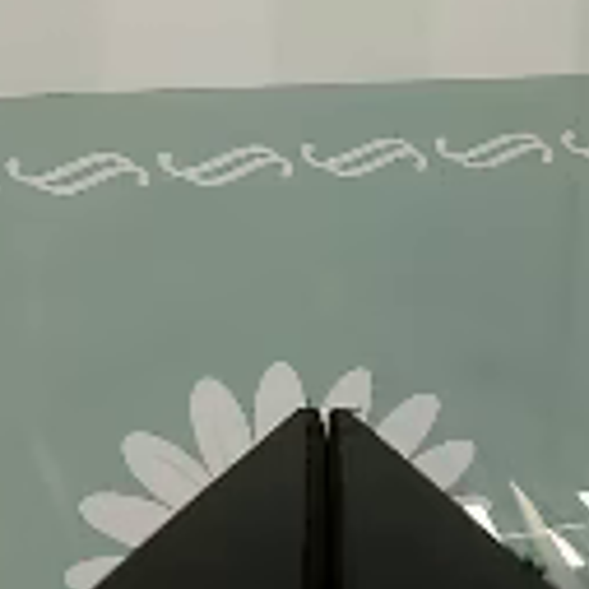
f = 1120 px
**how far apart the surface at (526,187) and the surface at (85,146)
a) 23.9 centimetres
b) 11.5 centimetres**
b

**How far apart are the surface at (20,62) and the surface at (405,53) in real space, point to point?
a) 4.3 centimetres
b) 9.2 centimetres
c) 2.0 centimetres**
b

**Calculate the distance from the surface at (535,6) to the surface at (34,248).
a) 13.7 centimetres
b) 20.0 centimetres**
a

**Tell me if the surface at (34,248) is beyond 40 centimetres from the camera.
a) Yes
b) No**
b

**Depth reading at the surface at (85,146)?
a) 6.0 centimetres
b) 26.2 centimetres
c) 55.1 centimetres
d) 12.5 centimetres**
b

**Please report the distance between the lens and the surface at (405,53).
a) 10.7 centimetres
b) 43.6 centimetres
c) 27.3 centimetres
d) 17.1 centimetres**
c

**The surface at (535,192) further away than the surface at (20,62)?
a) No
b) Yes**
b

